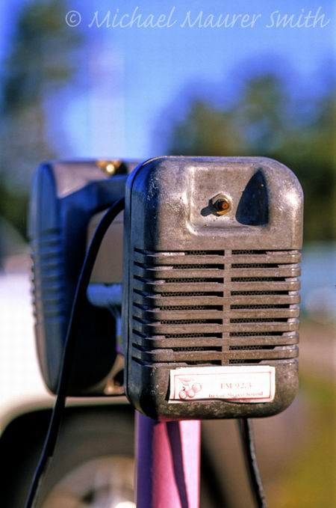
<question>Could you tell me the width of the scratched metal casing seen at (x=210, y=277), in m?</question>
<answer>0.128</answer>
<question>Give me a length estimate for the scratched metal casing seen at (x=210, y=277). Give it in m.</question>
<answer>0.190</answer>
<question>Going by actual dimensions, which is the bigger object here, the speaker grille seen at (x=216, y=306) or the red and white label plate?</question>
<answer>speaker grille</answer>
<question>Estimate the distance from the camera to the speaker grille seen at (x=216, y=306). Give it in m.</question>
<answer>1.004</answer>
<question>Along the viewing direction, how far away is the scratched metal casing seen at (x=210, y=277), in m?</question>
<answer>0.998</answer>
